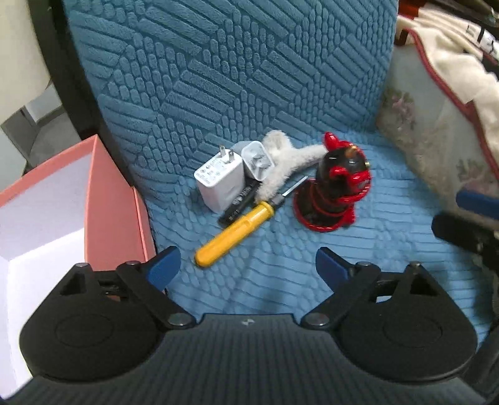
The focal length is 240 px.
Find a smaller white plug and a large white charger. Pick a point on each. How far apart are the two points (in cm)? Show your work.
Smaller white plug: at (257, 159), depth: about 25.0 cm
Large white charger: at (220, 181), depth: about 23.1 cm
Difference across the image: about 4.5 cm
Depth difference = 25.0 - 23.1 = 1.9 cm
Straight-line distance = sqrt(difference across the image^2 + depth difference^2) = sqrt(4.5^2 + 1.9^2) = 4.9 cm
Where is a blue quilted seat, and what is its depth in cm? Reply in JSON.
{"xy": [281, 255], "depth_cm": 23.2}
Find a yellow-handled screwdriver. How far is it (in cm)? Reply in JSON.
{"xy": [235, 229], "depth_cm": 23.4}
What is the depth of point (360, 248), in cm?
23.0
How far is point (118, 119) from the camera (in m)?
0.180
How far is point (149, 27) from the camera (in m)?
0.139
